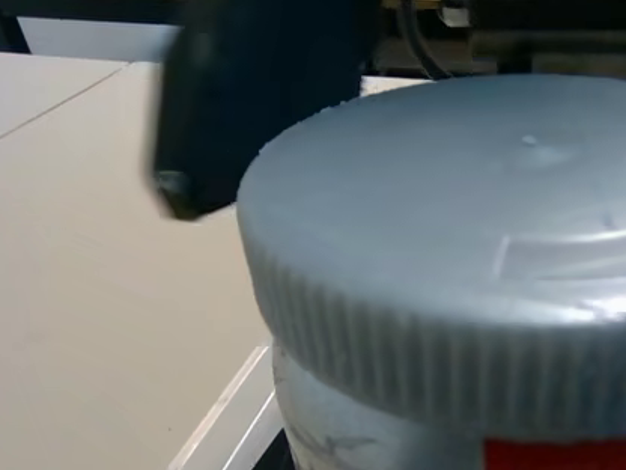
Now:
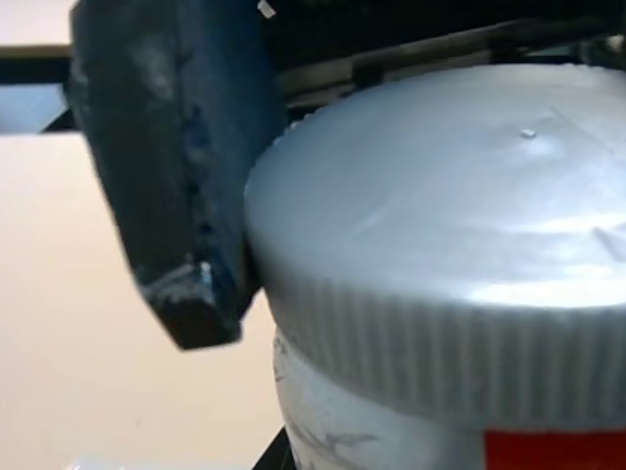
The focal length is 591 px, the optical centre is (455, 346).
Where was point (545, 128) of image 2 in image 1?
moved
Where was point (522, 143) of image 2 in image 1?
moved
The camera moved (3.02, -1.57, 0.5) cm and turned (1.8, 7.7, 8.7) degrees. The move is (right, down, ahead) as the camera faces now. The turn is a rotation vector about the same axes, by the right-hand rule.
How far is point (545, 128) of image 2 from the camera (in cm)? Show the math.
In image 1: it moved, so can't triangulate
Depth by eye ~ 6.7 cm
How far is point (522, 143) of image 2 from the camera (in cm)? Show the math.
In image 1: it moved, so can't triangulate
Depth by eye ~ 6.5 cm
